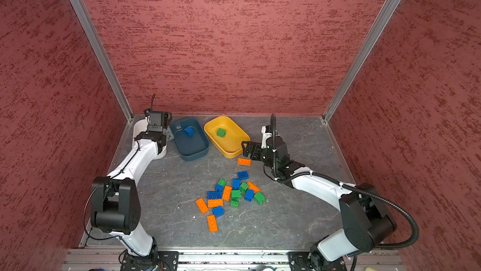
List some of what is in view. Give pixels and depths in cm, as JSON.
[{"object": "green lego", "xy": [259, 197], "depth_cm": 89.9}, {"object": "blue lego", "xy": [241, 175], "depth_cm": 97.5}, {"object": "blue lego brick in teal bin", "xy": [188, 131], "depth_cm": 114.5}, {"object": "orange lego upright", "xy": [227, 189], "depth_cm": 94.2}, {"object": "orange lego long front", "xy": [211, 222], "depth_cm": 84.5}, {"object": "orange lego middle flat", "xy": [212, 203], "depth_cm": 88.7}]
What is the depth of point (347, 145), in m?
1.088
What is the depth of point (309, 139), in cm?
113.4
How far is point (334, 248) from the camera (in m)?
0.591
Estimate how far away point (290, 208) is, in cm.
89.5
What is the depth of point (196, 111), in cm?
126.5
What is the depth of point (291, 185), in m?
0.655
